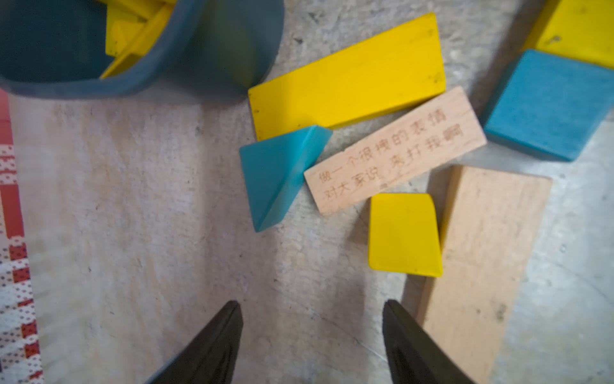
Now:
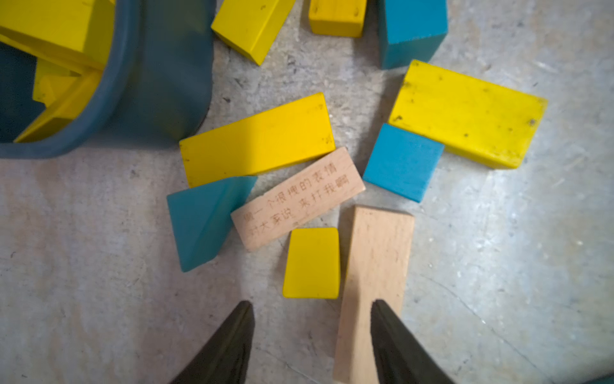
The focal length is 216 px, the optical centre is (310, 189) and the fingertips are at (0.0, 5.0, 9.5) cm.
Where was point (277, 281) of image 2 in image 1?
[351, 251]
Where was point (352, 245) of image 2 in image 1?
[454, 213]
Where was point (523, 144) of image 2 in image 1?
out of view
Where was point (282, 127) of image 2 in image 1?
[374, 65]
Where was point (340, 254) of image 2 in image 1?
[438, 224]
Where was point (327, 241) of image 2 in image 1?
[421, 209]
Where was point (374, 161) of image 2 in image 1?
[506, 105]
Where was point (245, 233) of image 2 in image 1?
[320, 195]
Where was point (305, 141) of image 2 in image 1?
[404, 81]
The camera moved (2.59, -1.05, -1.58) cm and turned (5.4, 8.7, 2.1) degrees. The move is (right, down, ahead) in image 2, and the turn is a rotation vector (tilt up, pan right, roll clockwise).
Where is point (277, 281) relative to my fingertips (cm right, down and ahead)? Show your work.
Match in image 1: (351, 251)
Lens distortion: small
Without the rotation = (351, 251) rotated by (-5.4, -8.7, -2.1) degrees = (321, 271)
Parallax in x = 321 - 277 = 44 px
Pixels from centre = 321 - 310 = 11 px
Depth = (focal length * move right - pixels from centre * move ahead) / parallax = (216 * 2.59 - 11 * (-1.58)) / 44 = (559.44 - (-17.38)) / 44 = 576.82 / 44 = 13.1 cm
Right of the camera ≈ -2.0 cm
Down from the camera ≈ 5.2 cm
Offset = (right, down, depth) - fingertips = (-2.0, 5.2, 13.1) - (0.0, 5.0, 9.5) = (-2.0, 0.2, 3.6) cm
Between the fingers? no
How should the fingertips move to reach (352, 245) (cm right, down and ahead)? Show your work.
Match in image 1: (454, 213)
Lens distortion: small
Without the rotation = (454, 213) rotated by (-5.4, -8.7, -2.1) degrees = (413, 227)
Parallax in x = 413 - 352 = 61 px
Pixels from centre = 413 - 310 = 103 px
Depth = (focal length * move right - pixels from centre * move ahead) / parallax = (216 * 2.59 - 103 * (-1.58)) / 61 = (559.44 - (-162.74)) / 61 = 722.18 / 61 = 11.8 cm
Right of the camera ≈ 2.3 cm
Down from the camera ≈ 2.8 cm
Offset = (right, down, depth) - fingertips = (2.3, 2.8, 11.8) - (0.0, 5.0, 9.5) = (2.3, -2.2, 2.3) cm
Between the fingers? no
